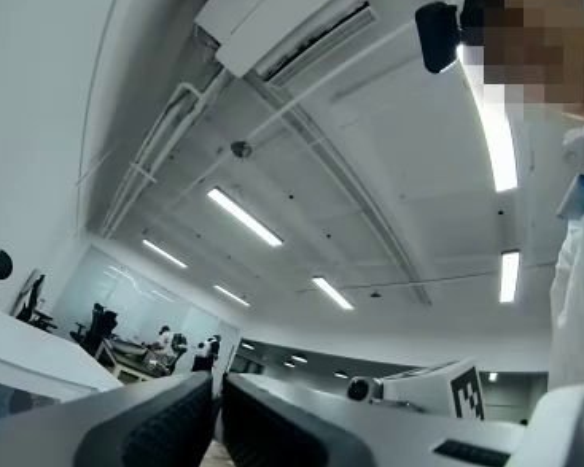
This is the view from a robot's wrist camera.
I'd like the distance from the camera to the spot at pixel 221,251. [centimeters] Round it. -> I'd estimate 527 centimeters.
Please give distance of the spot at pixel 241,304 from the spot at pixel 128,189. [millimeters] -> Roughly 3439 millimeters.
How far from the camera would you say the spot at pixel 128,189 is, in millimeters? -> The depth is 2797 millimeters.
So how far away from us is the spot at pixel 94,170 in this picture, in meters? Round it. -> Somewhere near 2.10 meters.
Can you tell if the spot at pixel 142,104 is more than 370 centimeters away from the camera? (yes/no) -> No
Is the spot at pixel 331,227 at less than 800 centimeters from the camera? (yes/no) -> Yes
